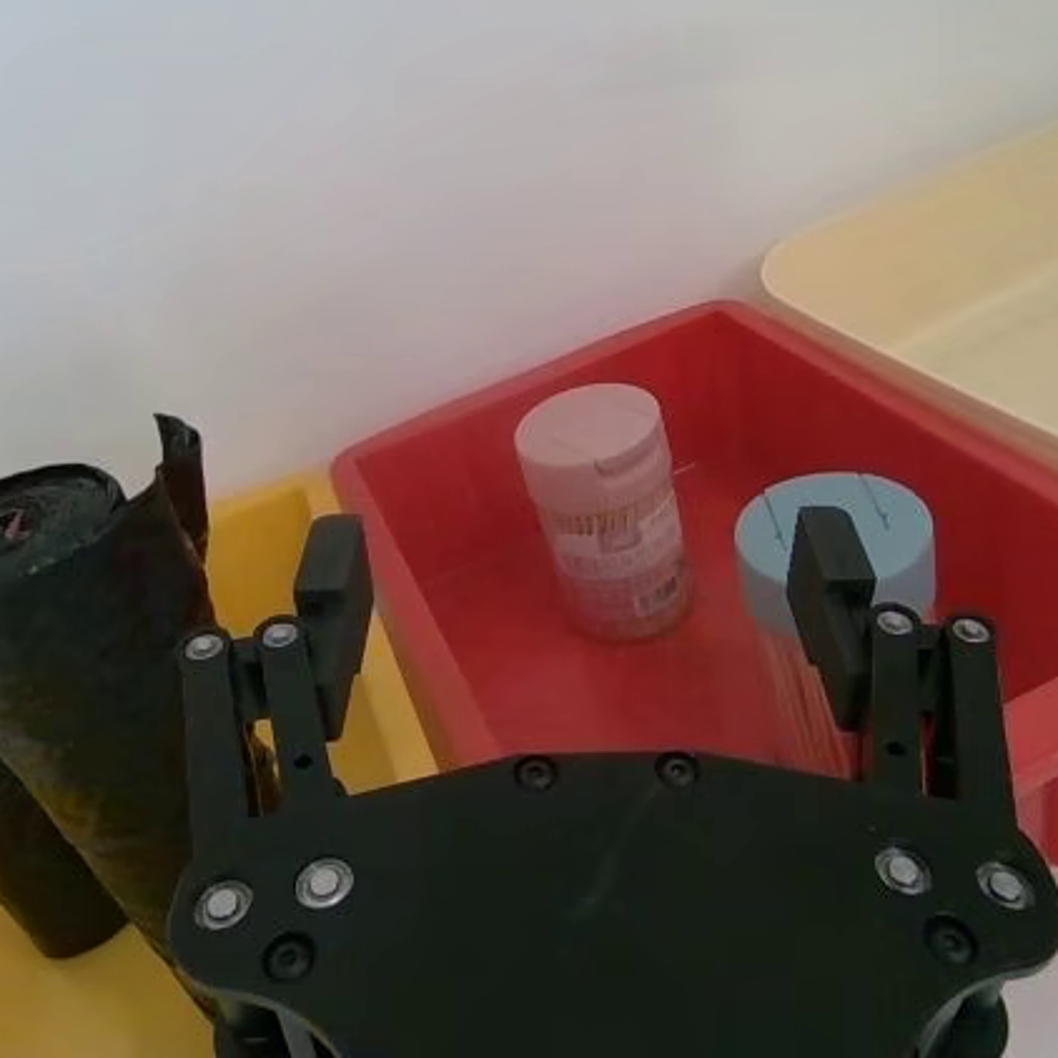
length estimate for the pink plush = not in frame
the pink-lidded jar estimated length = 3.8 in
blue-lidded jar position in the image = (x=893, y=527)
